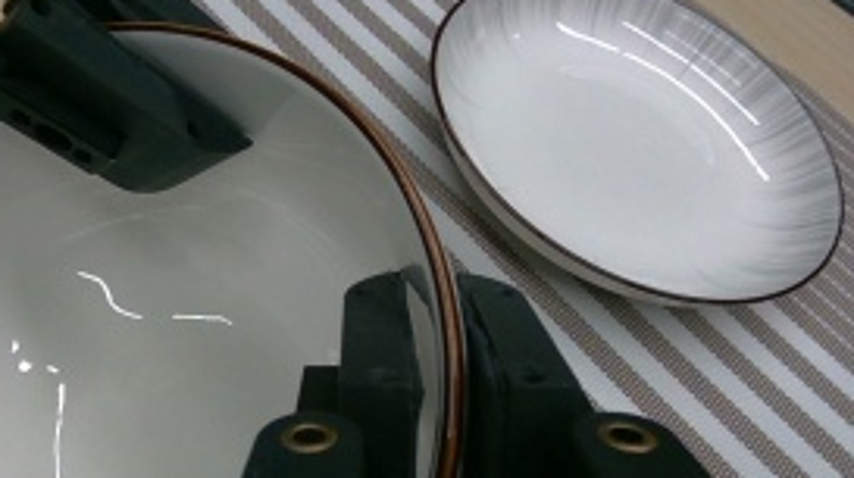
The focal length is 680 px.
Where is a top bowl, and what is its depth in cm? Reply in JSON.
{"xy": [633, 135], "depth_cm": 31.2}
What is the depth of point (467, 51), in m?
0.299
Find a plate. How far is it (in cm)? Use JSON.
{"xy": [17, 338], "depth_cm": 13.9}
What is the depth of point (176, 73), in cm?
10.0
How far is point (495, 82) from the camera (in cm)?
30.7
